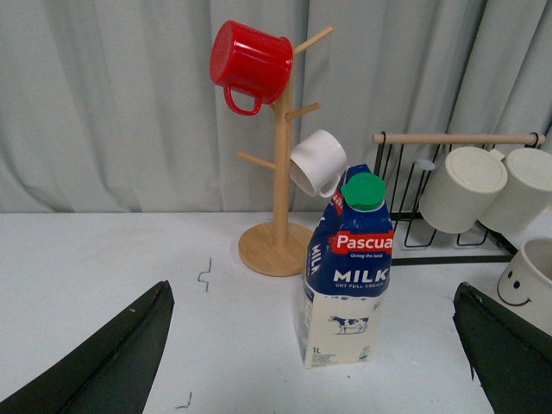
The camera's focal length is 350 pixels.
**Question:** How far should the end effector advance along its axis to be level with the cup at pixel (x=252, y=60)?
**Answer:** 297 mm

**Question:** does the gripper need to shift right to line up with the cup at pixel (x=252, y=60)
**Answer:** no

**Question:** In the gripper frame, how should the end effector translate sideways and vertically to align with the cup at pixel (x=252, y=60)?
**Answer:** left 32 mm, up 29 mm

